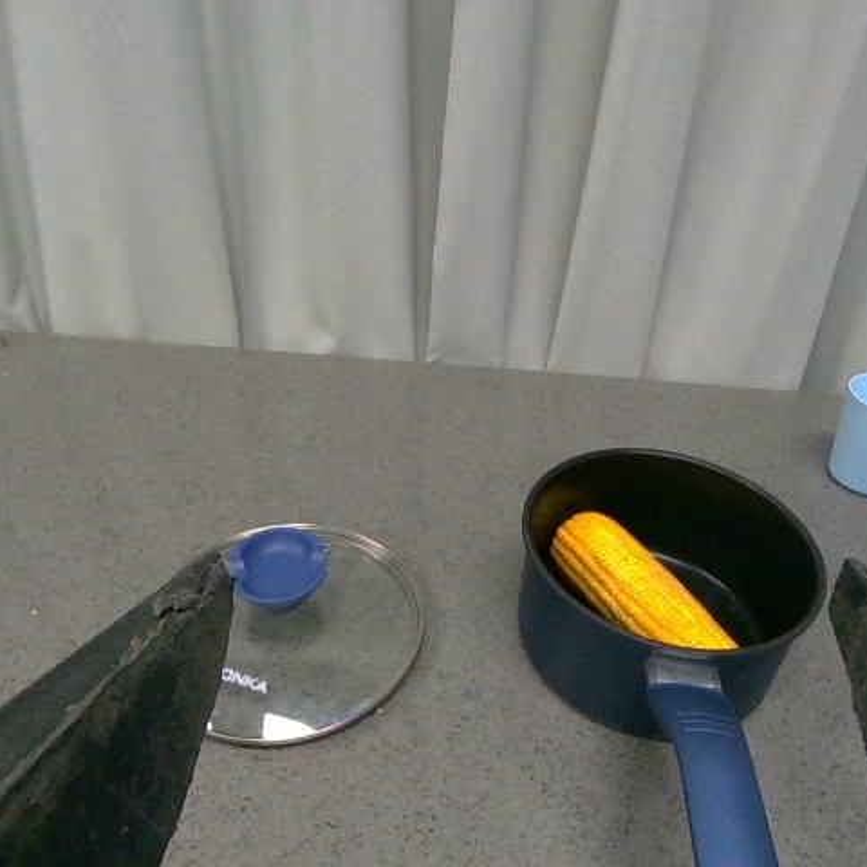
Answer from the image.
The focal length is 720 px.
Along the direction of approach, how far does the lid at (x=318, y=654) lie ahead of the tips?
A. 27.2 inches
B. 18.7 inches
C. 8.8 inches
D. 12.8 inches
C
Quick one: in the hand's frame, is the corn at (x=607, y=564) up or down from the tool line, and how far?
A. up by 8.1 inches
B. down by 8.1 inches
B
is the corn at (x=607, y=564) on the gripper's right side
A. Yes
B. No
A
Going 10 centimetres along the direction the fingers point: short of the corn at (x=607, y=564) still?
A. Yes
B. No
A
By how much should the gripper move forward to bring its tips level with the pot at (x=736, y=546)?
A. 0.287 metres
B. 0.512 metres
A
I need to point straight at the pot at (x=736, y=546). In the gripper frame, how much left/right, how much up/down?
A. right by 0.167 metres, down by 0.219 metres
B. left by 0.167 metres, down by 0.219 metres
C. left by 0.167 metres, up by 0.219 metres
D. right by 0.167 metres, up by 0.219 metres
A
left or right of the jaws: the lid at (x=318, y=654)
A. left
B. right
A
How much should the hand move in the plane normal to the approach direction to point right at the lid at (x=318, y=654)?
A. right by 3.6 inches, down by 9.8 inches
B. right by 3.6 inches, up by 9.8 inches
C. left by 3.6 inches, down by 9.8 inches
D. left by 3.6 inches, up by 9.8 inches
C
